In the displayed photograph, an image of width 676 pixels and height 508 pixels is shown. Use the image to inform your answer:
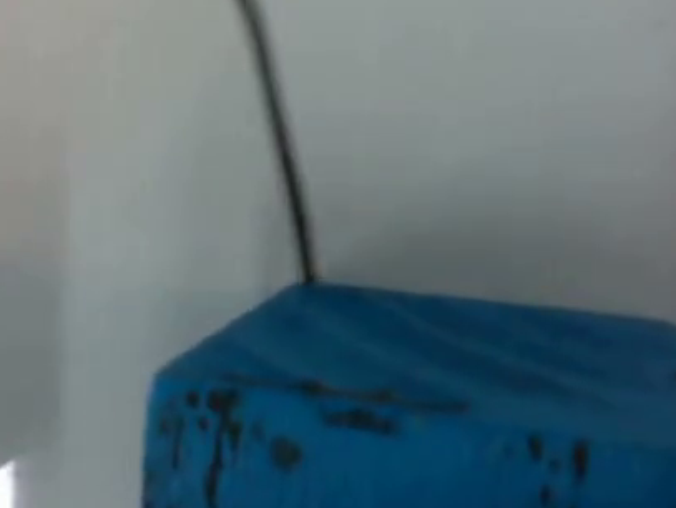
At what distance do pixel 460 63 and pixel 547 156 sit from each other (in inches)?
0.66

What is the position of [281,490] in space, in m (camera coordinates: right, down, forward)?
(-0.005, 0.022, 0.095)

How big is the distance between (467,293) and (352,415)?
0.048 m

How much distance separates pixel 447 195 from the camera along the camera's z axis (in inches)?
5.38

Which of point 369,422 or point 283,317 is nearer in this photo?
point 369,422

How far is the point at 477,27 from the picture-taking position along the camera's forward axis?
0.438 ft

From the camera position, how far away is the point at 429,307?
5.24 inches

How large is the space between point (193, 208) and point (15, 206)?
1.11 inches

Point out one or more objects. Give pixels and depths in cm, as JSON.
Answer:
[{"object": "blue cube", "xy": [435, 493], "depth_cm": 9.2}]

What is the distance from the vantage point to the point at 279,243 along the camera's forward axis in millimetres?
143

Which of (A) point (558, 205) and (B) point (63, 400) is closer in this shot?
(A) point (558, 205)

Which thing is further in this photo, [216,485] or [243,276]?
[243,276]

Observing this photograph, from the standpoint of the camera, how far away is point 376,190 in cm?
13.9

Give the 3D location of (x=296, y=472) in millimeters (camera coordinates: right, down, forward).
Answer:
(-4, 21, 94)

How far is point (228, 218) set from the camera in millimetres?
145

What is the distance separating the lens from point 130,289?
15.0 cm

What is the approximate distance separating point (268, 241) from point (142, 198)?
2.0 cm

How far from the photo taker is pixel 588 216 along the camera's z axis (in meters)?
0.132
